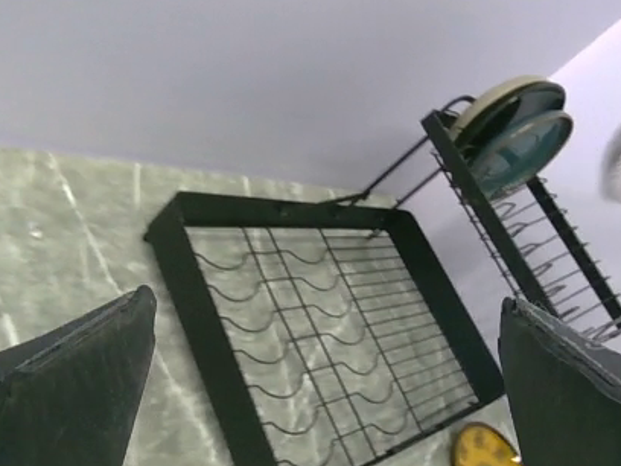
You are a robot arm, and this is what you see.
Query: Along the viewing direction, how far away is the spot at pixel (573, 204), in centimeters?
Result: 82.7
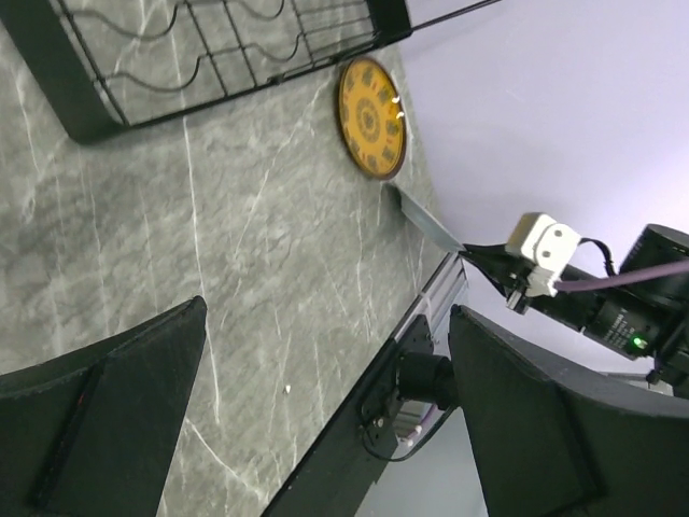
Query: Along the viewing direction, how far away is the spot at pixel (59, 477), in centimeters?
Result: 7.4
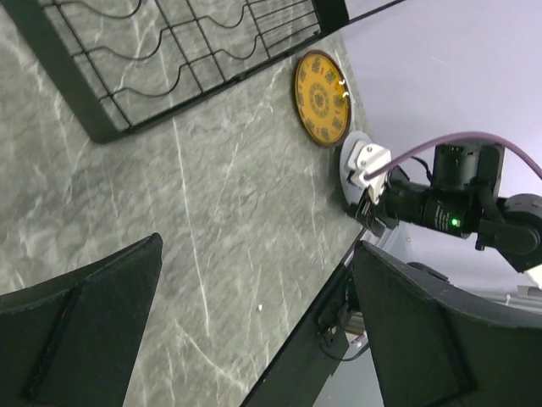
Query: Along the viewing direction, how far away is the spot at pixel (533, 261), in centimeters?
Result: 35.2
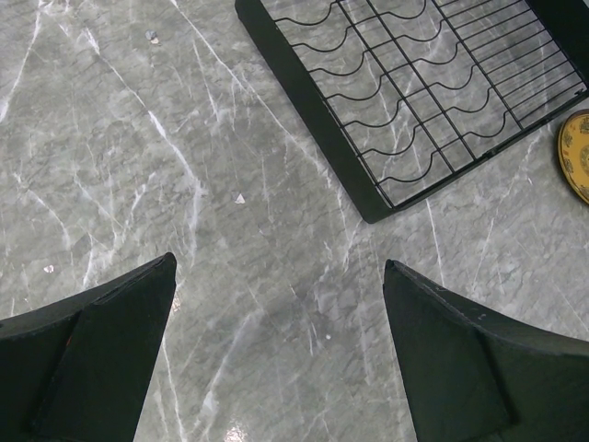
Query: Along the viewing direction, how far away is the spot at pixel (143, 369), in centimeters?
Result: 11.9
